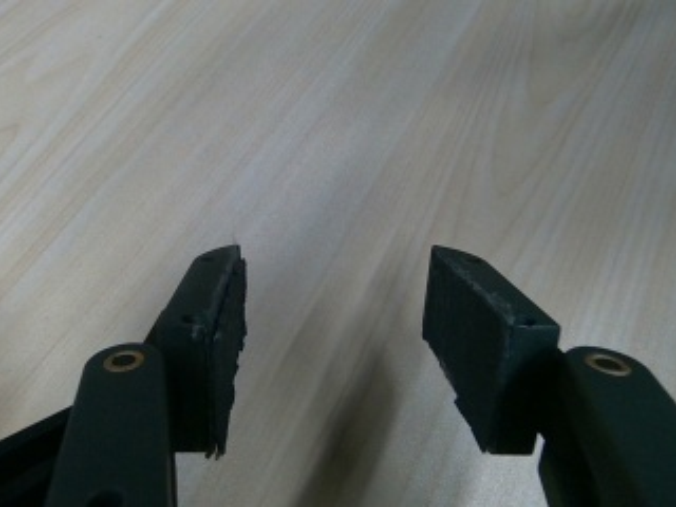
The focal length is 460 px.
> What's the length of the vector from pixel column 159, row 41 to pixel column 62, row 55? (in millimeters) Just the number.
41
> i need the depth for pixel column 62, row 55
(in millimeters) Just the number.
180
> Looking at this photo, what's the depth of pixel column 159, row 41? (in millimeters) Just the number.
185
> Report the point-to-point distance between pixel column 94, row 81 and pixel column 334, row 222. (in millimeters) Just the number.
116
> Identify the one closer to the camera: pixel column 269, row 85 or pixel column 334, row 222.
pixel column 334, row 222
